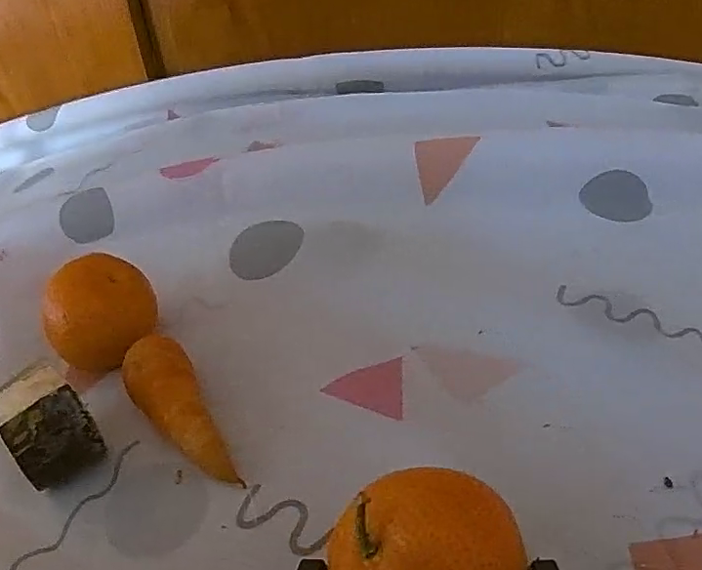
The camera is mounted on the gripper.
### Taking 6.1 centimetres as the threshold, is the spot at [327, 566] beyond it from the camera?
yep

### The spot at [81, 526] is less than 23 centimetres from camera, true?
yep

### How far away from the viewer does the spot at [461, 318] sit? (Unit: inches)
7

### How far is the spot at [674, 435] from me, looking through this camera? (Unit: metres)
0.14

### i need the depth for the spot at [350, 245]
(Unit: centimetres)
22

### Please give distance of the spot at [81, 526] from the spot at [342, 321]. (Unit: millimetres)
100

